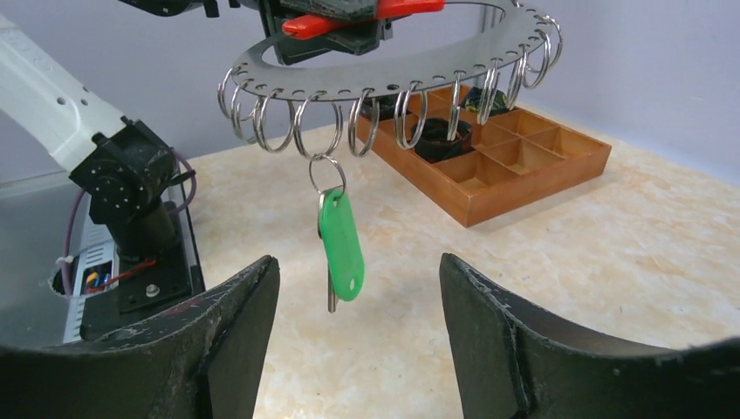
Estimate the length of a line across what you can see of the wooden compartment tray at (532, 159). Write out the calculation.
Real size ≈ 30.0 cm
Opposite edges: (403, 176), (610, 150)
Size in the image = √((610 - 403)² + (176 - 150)²) = 209 px
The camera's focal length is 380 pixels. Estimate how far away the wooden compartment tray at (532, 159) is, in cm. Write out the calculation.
Depth = focal length · real size / size in the image = 380 · 30.0 / 209 = 54.5 cm
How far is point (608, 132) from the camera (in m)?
0.705
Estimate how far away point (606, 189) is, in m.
0.537
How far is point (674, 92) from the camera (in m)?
0.591
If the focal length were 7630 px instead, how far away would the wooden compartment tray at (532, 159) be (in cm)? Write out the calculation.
Depth = focal length · real size / size in the image = 7630 · 30.0 / 209 = 1095.2 cm
